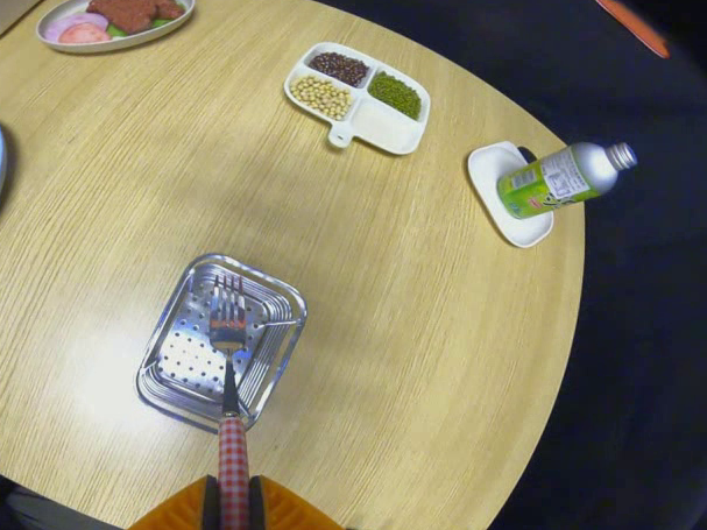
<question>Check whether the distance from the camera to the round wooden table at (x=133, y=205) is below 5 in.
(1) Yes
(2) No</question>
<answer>(2)</answer>
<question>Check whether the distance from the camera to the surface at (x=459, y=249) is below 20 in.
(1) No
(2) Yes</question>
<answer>(2)</answer>
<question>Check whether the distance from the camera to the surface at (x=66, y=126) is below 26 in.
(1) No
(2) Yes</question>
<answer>(2)</answer>
